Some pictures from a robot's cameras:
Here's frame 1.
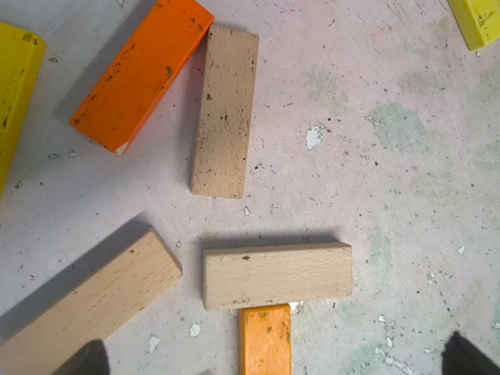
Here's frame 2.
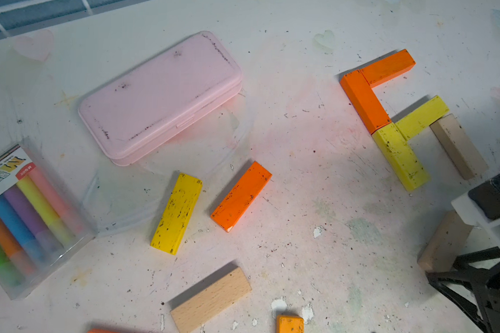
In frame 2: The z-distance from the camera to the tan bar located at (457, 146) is 345 mm.
